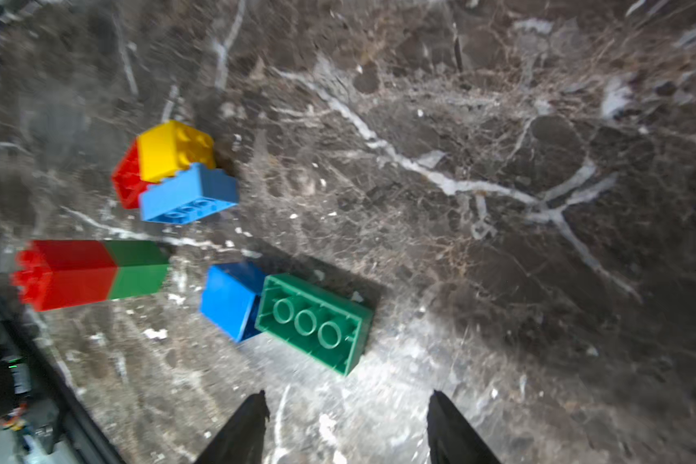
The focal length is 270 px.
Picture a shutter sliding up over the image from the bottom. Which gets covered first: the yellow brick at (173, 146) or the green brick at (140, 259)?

the green brick

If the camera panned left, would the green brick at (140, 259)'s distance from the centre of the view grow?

no

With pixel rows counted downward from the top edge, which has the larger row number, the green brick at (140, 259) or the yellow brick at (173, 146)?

the green brick

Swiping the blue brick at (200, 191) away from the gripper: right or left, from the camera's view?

left

